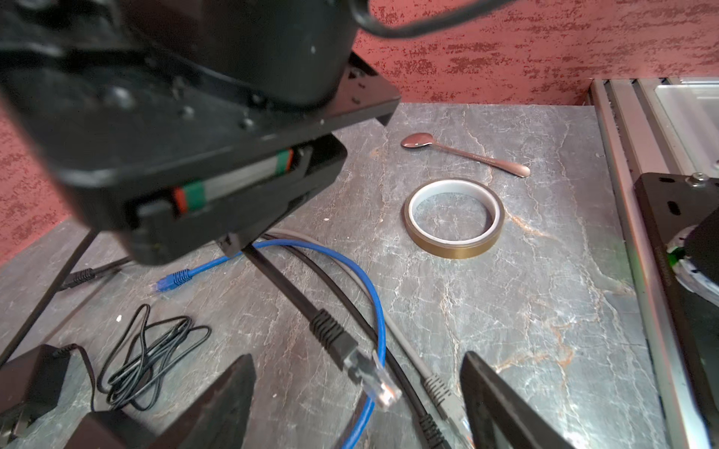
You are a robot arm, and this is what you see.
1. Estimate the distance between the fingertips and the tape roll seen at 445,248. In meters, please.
0.157 m
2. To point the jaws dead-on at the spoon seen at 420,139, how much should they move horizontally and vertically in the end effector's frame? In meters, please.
0.092 m right, 0.028 m up
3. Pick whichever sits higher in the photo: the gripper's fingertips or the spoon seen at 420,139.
the spoon seen at 420,139
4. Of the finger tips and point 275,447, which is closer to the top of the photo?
the finger tips
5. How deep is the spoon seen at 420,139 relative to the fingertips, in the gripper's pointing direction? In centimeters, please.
29.5 cm
